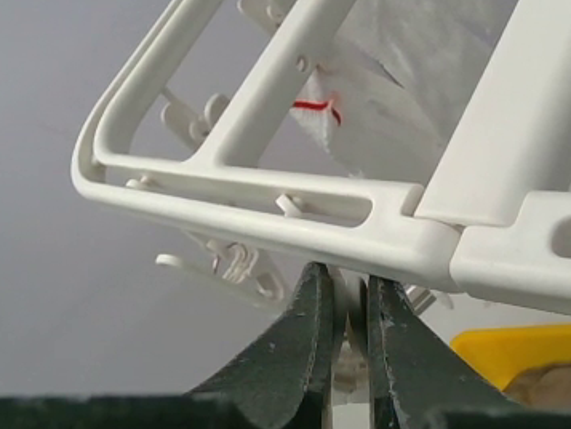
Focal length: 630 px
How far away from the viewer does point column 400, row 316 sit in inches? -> 4.2 in
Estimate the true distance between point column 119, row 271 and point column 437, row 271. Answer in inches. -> 24.2 in
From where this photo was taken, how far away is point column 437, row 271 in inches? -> 4.5 in
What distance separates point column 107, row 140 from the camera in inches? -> 9.5 in
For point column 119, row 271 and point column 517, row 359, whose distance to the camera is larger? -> point column 119, row 271
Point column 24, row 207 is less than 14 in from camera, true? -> no
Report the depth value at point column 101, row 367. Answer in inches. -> 28.8 in
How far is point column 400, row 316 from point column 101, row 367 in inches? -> 26.7 in
